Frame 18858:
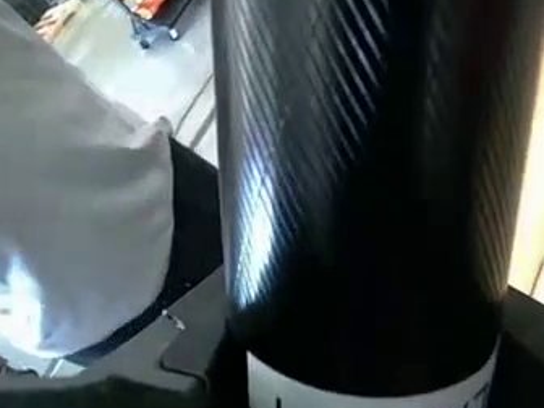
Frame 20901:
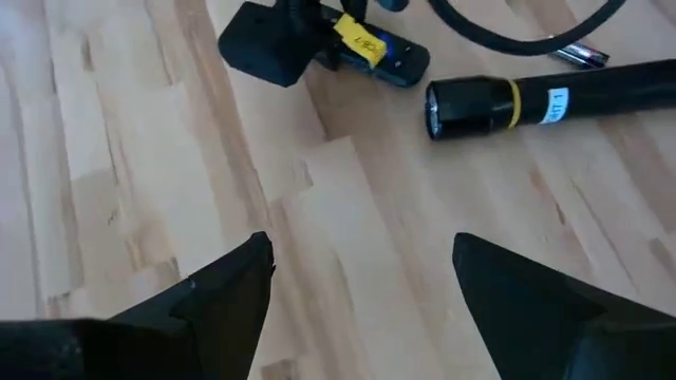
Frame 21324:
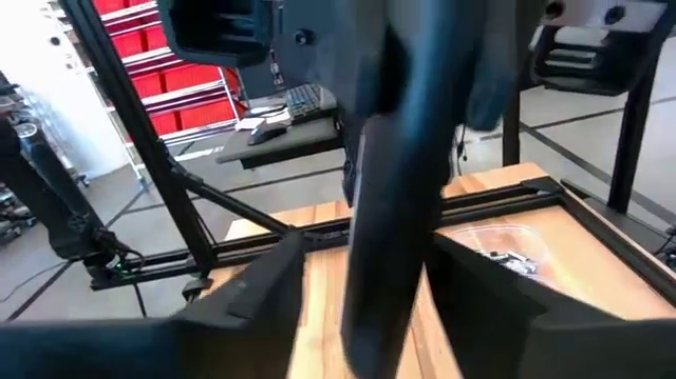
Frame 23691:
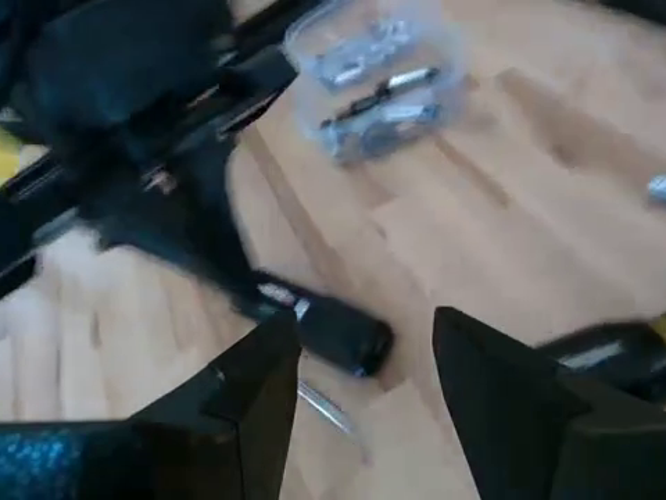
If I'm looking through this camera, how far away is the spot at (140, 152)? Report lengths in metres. 0.187 m
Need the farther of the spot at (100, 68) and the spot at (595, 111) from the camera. the spot at (595, 111)
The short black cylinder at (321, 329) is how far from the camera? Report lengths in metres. 0.302 m
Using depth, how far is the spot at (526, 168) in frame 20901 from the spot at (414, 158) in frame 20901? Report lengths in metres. 0.089 m
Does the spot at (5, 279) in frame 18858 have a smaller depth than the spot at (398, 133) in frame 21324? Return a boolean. false
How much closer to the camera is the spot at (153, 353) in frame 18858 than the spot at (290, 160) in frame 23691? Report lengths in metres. 0.377 m
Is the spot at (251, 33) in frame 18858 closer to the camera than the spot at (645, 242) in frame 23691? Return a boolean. true
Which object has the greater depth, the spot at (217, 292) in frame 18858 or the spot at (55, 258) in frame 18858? the spot at (55, 258) in frame 18858
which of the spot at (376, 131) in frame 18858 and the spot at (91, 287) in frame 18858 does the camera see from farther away the spot at (91, 287) in frame 18858
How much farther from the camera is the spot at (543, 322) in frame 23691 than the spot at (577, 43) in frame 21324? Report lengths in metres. 0.118 m
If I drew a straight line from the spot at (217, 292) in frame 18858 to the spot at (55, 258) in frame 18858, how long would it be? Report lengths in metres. 0.595 m
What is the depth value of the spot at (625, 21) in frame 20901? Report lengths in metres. 0.287 m
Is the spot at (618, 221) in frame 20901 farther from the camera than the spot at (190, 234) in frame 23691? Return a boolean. true
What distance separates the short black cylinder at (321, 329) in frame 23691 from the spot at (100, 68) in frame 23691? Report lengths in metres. 0.200 m
